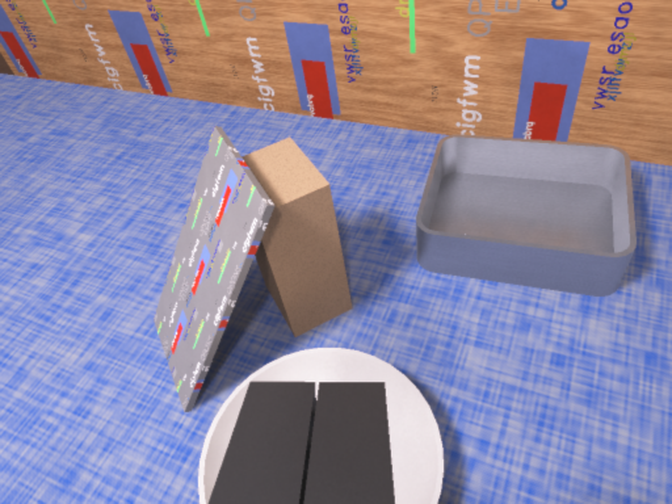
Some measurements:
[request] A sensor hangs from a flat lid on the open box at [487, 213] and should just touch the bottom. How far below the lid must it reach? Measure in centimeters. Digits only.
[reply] 3.9
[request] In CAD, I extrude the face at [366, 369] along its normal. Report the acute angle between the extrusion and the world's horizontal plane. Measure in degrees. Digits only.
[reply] 37
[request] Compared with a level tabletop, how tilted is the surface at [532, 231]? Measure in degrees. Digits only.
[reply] 0
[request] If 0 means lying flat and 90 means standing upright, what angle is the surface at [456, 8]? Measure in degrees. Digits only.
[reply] 90
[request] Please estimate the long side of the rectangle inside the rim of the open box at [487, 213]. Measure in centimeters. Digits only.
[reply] 13.9
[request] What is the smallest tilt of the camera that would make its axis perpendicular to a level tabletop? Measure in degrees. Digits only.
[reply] 43
